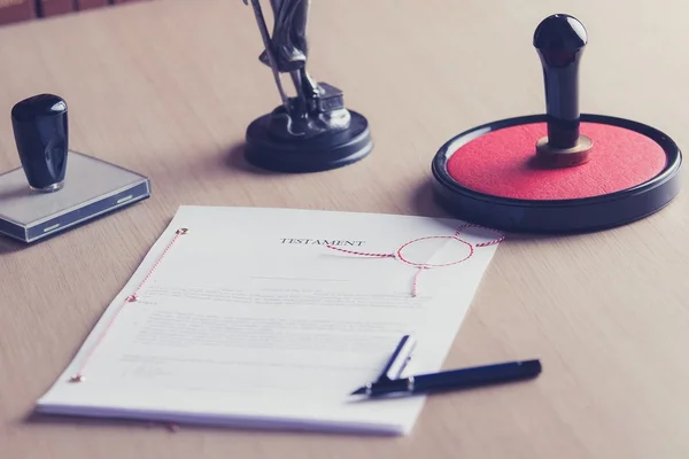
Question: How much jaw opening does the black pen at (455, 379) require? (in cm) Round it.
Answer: 1 centimeter.

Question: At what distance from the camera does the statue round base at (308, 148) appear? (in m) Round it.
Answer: 1.20 meters.

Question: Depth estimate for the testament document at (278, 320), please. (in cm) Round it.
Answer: 99 centimeters.

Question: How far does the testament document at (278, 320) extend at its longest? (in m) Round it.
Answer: 0.28 meters.

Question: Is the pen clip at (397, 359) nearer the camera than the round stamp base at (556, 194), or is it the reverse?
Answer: The pen clip.

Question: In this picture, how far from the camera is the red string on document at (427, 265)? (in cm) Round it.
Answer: 104 centimeters.

